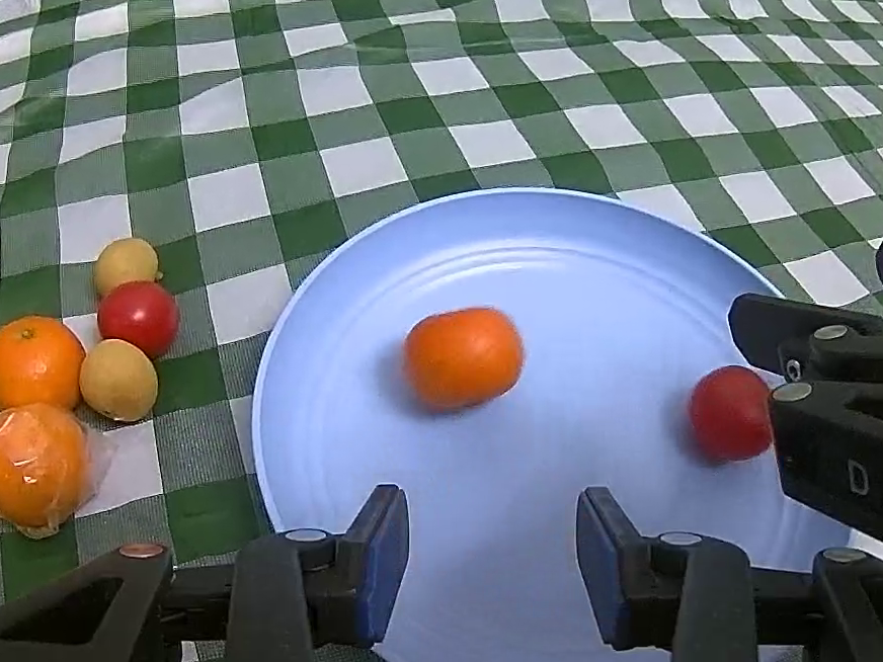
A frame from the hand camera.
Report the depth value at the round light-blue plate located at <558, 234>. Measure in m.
0.291 m or so.
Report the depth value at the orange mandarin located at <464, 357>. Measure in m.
0.232 m or so.
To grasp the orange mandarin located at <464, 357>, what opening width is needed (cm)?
The orange mandarin located at <464, 357>: about 3.9 cm.
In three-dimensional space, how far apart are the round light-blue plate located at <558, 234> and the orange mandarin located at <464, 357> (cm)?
About 8.2 cm.
